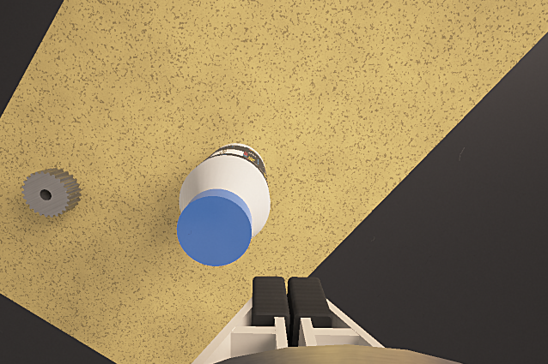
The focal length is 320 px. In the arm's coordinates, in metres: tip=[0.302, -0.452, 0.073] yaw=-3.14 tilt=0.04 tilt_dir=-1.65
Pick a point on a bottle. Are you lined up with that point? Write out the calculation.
Bottle: at (223, 212)
Where the gripper would land: (268, 188)
Offset right in the picture ≈ -0.023 m
Offset up in the picture ≈ 0.022 m, ignoring height (the point only appears below the landing spot because of the viewpoint)
Picture right, in the arm's axes = (cos(yaw), sin(yaw)) = (cos(-3.14), sin(-3.14)) = (-1.000, -0.002)
Picture up, in the arm's axes = (-sin(yaw), cos(yaw)) = (0.002, -1.000)
Move = offset right × picture right + offset up × picture up = -0.023 × (-1.000, -0.002) + 0.022 × (0.002, -1.000) = (0.023, -0.022) m
Target = tip + move = (0.302, -0.452) + (0.023, -0.022) = (0.325, -0.474) m
Length of the move = √(0.023² + (-0.022)²) = 0.032 m
Lined up (within 0.02 m)? 0.032 ≥ 0.02, so no
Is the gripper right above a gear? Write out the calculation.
Gear: at (58, 188)
Where the gripper would land: (268, 188)
Offset right in the picture ≈ -0.164 m
Offset up in the picture ≈ 0.001 m
Picture right, in the arm's axes = (cos(yaw), sin(yaw)) = (cos(-3.14), sin(-3.14)) = (-1.000, -0.002)
Picture up, in the arm's axes = (-sin(yaw), cos(yaw)) = (0.002, -1.000)
Move = offset right × picture right + offset up × picture up = -0.164 × (-1.000, -0.002) + 0.001 × (0.002, -1.000) = (0.164, -0.001) m
Target = tip + move = (0.302, -0.452) + (0.164, -0.001) = (0.466, -0.453) m
Length of the move = √(0.164² + (-0.001)²) = 0.164 m
Lined up (within 0.02 m)? 0.164 ≥ 0.02, so no
